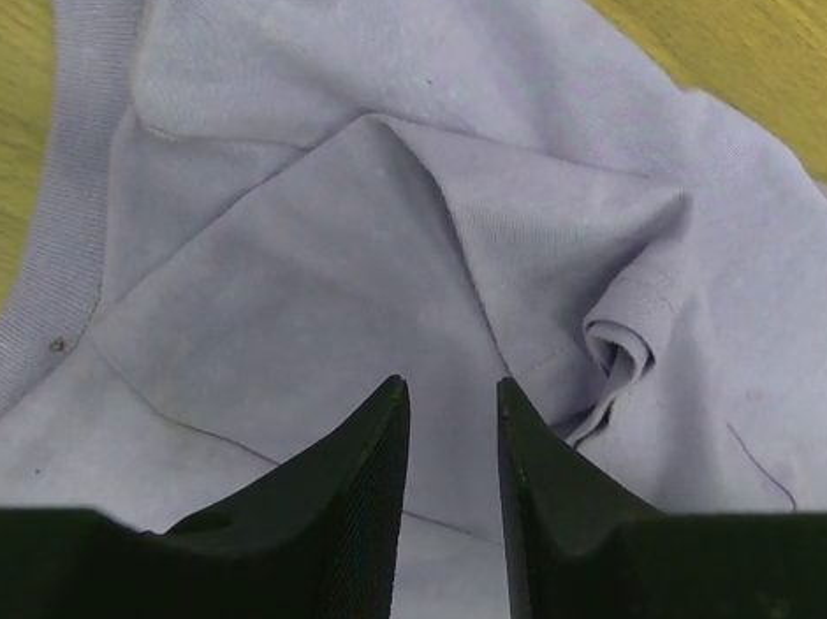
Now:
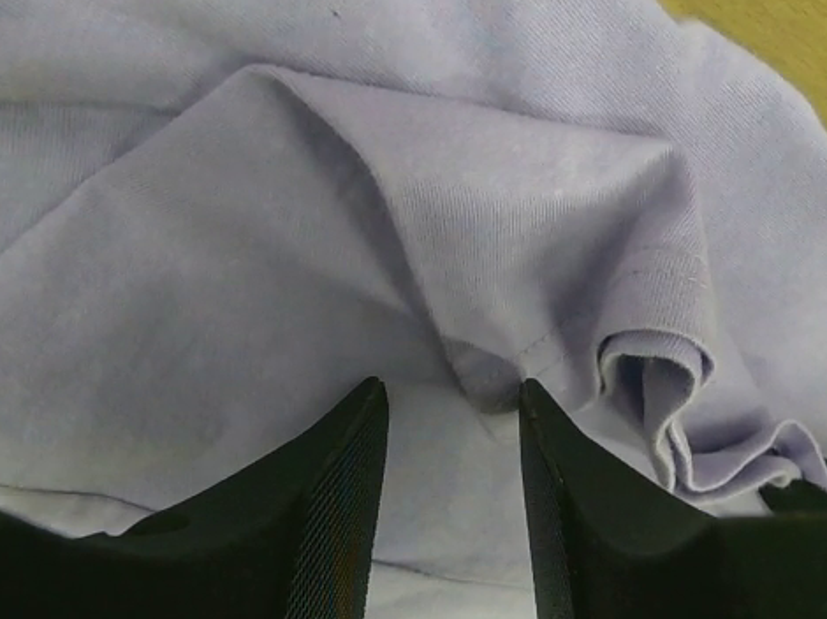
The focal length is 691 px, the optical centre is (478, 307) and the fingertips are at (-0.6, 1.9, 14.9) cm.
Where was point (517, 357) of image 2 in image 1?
[552, 348]
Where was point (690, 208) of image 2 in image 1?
[683, 236]
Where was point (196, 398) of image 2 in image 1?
[305, 365]
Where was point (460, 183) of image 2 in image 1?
[507, 206]
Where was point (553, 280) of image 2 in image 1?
[582, 289]
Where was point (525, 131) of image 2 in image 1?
[562, 171]
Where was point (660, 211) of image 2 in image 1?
[662, 238]
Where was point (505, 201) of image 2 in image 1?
[543, 223]
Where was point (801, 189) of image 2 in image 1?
[791, 224]
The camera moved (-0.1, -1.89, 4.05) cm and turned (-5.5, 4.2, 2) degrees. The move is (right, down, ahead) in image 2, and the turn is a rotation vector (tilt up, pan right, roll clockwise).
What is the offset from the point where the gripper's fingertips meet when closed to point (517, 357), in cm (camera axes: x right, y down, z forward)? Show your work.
In image 1: (552, 348)
Lens distortion: small
Corrected for the turn = (552, 348) rotated by (5.5, -4.2, -2) degrees = (501, 280)
Parallax in y = 280 − 357 = -77 px
Pixels from centre = 280 − 307 = -27 px
Depth = (focal length × move down − pixels from centre × move ahead) ÷ parallax = (691 × (-1.89) − (-27) × 4.05) ÷ (-77) = (-1305.99 − (-109.35)) ÷ (-77) = -1196.64 ÷ (-77) = 15.5 cm
Right of the camera = (x − centre x) × depth ÷ focal length = (517 − 478) × 15.5 ÷ 691 = 0.9 cm
Down from the camera = (y − centre y) × depth ÷ focal length = (357 − 307) × 15.5 ÷ 691 = 1.1 cm
From the fingertips = (right, down, depth) − fingertips = (0.9, 1.1, 15.5) − (-0.6, 1.9, 14.9) = (1.5, -0.8, 0.6) cm
Would closing now pinch that exact spot? maybe
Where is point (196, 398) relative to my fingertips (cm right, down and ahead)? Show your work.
In image 1: (305, 365)
Lens distortion: small
Corrected for the turn = (305, 365) rotated by (5.5, -4.2, -2) degrees = (252, 306)
Parallax in y = 306 − 398 = -92 px
Pixels from centre = 306 − 307 = -1 px
Depth = (focal length × move down − pixels from centre × move ahead) ÷ parallax = (691 × (-1.89) − (-1) × 4.05) ÷ (-92) = (-1305.99 − (-4.05)) ÷ (-92) = -1301.94 ÷ (-92) = 14.2 cm
Right of the camera = (x − centre x) × depth ÷ focal length = (196 − 478) × 14.2 ÷ 691 = -5.8 cm
Down from the camera = (y − centre y) × depth ÷ focal length = (398 − 307) × 14.2 ÷ 691 = 1.9 cm
From the fingertips = (right, down, depth) − fingertips = (-5.8, 1.9, 14.2) − (-0.6, 1.9, 14.9) = (-5.2, 0.0, -0.7) cm
Would closing now pinch that exact spot? no
